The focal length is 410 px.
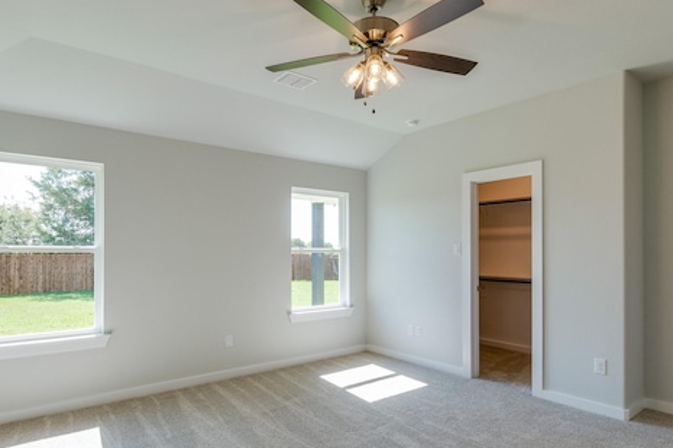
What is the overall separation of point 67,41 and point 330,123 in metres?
2.36

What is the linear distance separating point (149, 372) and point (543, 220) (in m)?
3.82

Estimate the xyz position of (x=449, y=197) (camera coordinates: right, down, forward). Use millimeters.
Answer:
(1206, -273, 4482)

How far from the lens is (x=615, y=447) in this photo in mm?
2675

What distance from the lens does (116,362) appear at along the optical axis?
349 centimetres

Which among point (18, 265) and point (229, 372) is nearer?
point (18, 265)

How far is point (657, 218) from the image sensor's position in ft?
11.2

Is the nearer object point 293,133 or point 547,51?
point 547,51

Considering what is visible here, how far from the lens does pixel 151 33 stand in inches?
101

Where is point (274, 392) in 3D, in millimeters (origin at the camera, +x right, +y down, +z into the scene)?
(-581, 1577, 3709)

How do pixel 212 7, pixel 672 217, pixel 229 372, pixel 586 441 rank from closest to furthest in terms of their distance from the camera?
pixel 212 7 < pixel 586 441 < pixel 672 217 < pixel 229 372

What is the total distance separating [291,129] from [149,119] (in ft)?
4.38

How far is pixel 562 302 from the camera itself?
354 centimetres

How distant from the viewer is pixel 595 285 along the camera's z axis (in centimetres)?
335

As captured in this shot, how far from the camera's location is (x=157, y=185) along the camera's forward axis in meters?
3.84

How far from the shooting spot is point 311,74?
322 cm

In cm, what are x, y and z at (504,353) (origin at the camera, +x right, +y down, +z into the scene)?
(216, 168, 525)

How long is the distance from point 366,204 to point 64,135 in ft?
11.2

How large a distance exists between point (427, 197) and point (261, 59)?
2.49 meters

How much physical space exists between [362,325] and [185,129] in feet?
10.5

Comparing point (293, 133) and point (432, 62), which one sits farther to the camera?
point (293, 133)

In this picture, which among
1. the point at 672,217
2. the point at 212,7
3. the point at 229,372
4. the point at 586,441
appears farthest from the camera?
the point at 229,372

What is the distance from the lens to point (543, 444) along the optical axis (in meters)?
2.72
